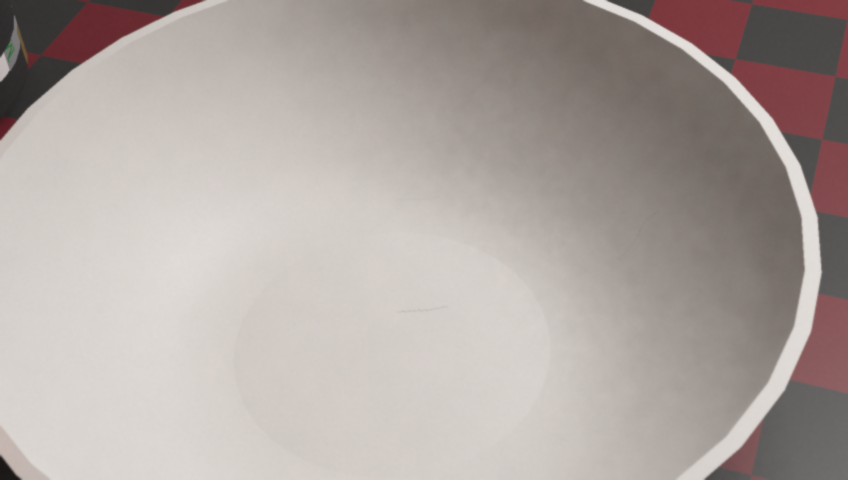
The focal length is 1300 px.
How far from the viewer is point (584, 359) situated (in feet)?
0.938

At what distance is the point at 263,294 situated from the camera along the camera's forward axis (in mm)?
304

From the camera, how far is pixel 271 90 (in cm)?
32.3

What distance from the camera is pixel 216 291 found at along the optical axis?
0.304 metres

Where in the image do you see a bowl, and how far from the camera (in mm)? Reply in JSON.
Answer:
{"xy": [397, 250], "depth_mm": 313}

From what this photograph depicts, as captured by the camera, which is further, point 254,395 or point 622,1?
point 622,1

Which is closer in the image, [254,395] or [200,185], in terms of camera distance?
[254,395]

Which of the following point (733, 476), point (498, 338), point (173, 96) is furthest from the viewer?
point (173, 96)

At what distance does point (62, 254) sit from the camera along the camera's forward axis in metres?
0.285

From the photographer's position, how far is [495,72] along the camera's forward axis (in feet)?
1.059

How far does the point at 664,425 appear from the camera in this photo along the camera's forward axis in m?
0.256

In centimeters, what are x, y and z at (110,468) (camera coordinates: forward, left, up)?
(25.0, 6.0, -4.4)

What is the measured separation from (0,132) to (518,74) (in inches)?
5.67

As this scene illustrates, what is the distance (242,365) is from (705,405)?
10.3cm

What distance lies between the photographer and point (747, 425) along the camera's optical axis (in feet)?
0.724

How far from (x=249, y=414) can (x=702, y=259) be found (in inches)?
4.07

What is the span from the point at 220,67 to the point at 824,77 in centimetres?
16.5

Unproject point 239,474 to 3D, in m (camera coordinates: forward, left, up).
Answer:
(0.268, 0.038, -0.048)
